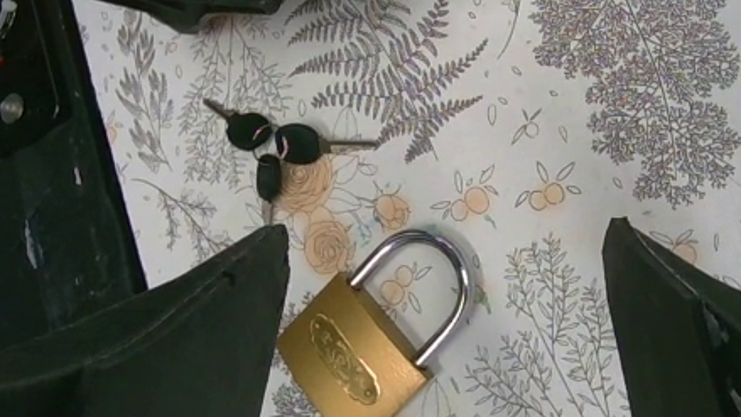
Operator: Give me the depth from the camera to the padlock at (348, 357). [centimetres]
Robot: 30.3 centimetres
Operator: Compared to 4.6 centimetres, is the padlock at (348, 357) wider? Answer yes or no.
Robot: Yes
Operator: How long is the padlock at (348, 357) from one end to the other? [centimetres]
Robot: 9.7 centimetres
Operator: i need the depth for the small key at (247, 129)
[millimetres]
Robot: 351 millimetres
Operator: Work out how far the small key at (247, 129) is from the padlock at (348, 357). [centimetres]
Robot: 13.1 centimetres
